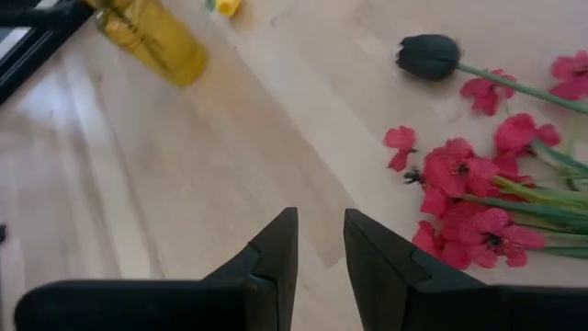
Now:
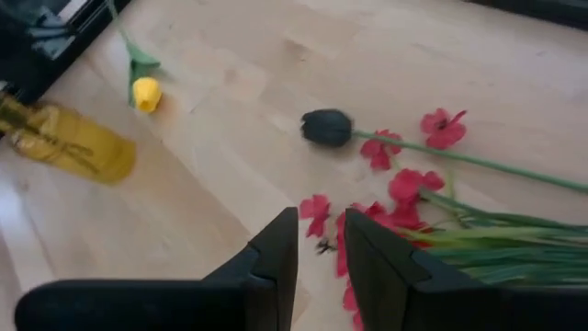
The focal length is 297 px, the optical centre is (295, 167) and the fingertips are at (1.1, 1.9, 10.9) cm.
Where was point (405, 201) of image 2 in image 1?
[509, 151]
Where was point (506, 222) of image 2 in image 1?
out of view
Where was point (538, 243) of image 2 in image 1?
out of view
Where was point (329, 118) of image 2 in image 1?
[434, 44]
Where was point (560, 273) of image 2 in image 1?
out of view
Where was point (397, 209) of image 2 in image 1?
[496, 158]
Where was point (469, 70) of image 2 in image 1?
out of view
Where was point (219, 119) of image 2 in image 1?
[302, 33]
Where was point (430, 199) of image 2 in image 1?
[538, 153]
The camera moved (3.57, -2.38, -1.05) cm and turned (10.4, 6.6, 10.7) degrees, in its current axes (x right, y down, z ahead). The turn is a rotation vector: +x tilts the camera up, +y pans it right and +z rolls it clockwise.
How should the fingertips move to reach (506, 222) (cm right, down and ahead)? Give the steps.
Match in image 1: out of view, so can't triangulate
Estimated depth ≈ 19.5 cm
Right of the camera ≈ 14.1 cm
Down from the camera ≈ 3.7 cm
From the fingertips = (right, down, depth) - fingertips = (14.1, 3.7, 19.5) - (1.1, 1.9, 10.9) = (13.0, 1.8, 8.6) cm
Between the fingers? no
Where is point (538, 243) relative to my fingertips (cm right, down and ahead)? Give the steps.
Match in image 1: out of view, so can't triangulate
Estimated depth ≈ 18.4 cm
Right of the camera ≈ 15.3 cm
Down from the camera ≈ 4.8 cm
From the fingertips = (right, down, depth) - fingertips = (15.3, 4.8, 18.4) - (1.1, 1.9, 10.9) = (14.2, 2.9, 7.5) cm
Between the fingers? no
